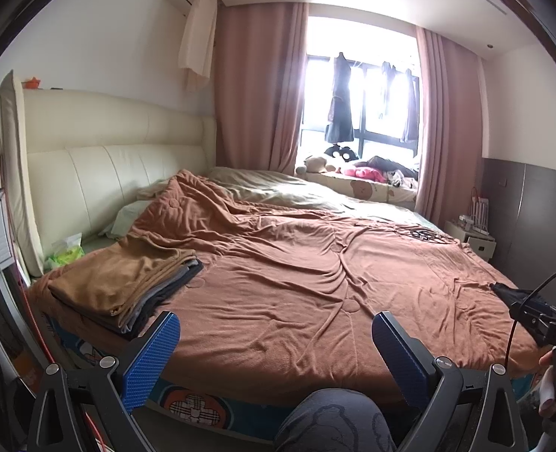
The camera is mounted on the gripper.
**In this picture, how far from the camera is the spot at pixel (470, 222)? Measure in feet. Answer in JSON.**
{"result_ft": 4.7}

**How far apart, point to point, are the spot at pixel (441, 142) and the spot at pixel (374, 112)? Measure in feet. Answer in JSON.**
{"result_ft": 3.2}

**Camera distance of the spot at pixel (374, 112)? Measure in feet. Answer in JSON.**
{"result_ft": 7.3}

